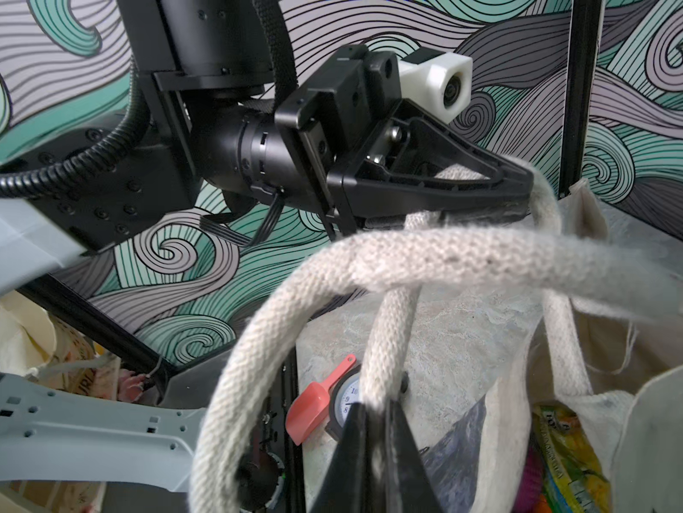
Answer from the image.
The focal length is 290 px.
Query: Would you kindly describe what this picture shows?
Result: A black robotic arm's gripper holds a pale rope handle above a light stone-patterned surface, with a small red scoop, a round dial and bags nearby, in front of a panel with a teal, grey and black wave pattern.
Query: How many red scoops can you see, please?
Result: One red scoop.
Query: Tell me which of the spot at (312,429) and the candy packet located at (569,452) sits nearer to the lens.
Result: The candy packet located at (569,452).
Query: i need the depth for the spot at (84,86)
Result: 420 mm.
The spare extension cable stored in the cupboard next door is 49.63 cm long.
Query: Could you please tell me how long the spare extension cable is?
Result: The spare extension cable is 49.63 cm long.
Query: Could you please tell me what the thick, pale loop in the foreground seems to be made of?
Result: It seems to be made of woven or braided fabric rope, possibly cotton.
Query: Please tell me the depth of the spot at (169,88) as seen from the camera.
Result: 165 mm.
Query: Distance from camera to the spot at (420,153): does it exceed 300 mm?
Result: No.
